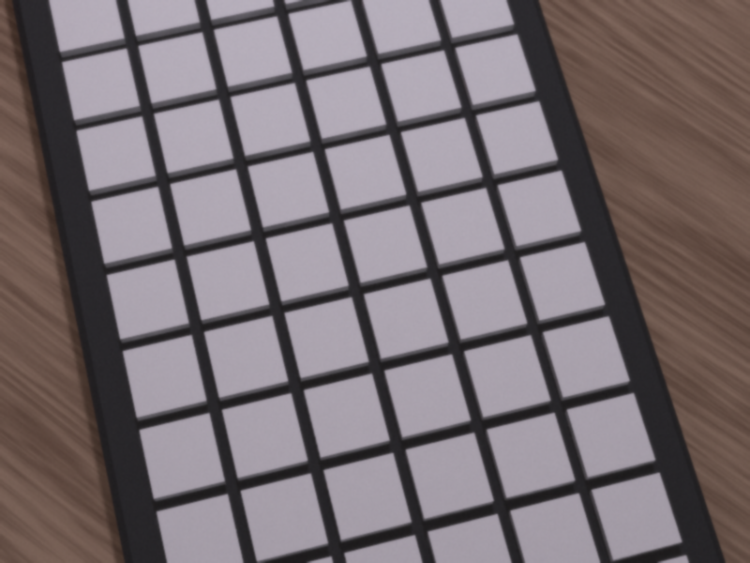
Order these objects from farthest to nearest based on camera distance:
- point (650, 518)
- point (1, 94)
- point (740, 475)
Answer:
point (1, 94) → point (740, 475) → point (650, 518)

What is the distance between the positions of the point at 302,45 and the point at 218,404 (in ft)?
0.30

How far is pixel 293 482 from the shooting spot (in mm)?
324

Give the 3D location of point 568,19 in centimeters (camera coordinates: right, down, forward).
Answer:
(5.1, -6.9, 38.4)

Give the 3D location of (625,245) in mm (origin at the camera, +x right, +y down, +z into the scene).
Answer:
(63, -9, 363)

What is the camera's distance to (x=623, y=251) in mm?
363

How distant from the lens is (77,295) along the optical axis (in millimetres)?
341

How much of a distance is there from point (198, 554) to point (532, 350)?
89 mm

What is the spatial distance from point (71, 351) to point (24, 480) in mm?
33

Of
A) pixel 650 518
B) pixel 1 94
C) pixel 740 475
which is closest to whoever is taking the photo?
pixel 650 518

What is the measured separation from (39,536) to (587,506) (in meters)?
0.13

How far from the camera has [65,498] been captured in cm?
33.9

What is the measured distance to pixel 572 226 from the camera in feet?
1.14

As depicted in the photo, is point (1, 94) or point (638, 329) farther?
point (1, 94)

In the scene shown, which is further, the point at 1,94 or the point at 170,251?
the point at 1,94

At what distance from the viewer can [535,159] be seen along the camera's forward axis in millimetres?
352

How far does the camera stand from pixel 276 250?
34.2 cm

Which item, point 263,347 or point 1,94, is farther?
point 1,94

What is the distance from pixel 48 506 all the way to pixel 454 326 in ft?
0.34

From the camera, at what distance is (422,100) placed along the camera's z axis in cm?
35.6

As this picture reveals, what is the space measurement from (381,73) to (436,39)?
1.6 cm

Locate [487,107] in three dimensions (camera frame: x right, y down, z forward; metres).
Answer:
(0.028, -0.043, 0.359)

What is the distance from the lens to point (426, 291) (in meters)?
0.34
